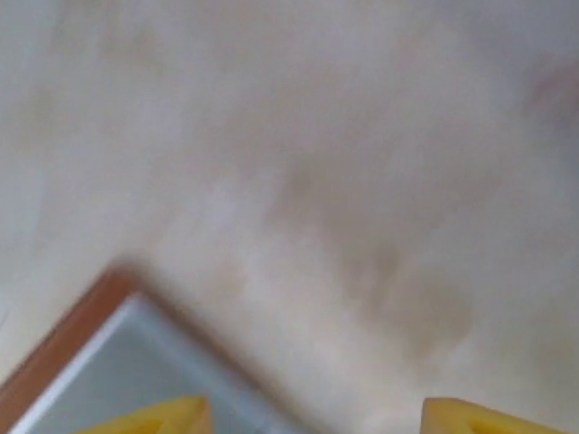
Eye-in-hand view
[INFO] camera depth of pixel [239, 0]: 0.216 m
[INFO] camera depth of pixel [78, 235]: 0.207 m
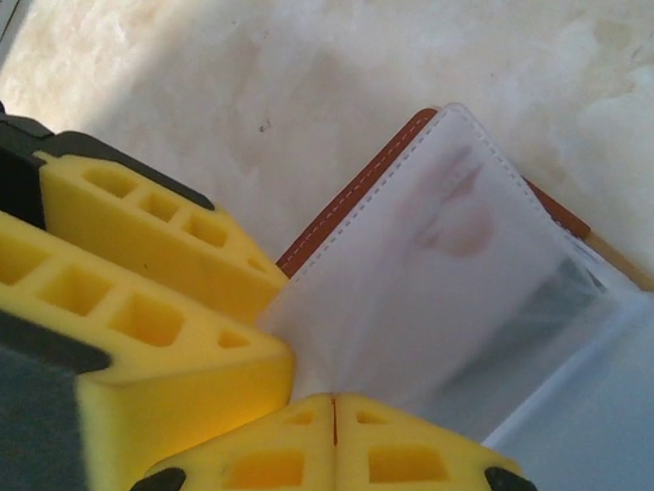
[INFO] camera depth of pixel [635, 255]: 0.107 m
[INFO] camera depth of pixel [587, 367]: 0.103 m
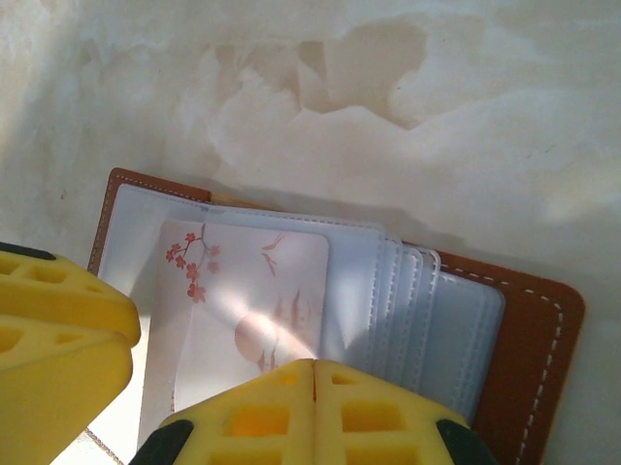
[INFO] camera depth of pixel [332, 178]: 0.105 m
[INFO] camera depth of pixel [1, 131]: 0.228 m
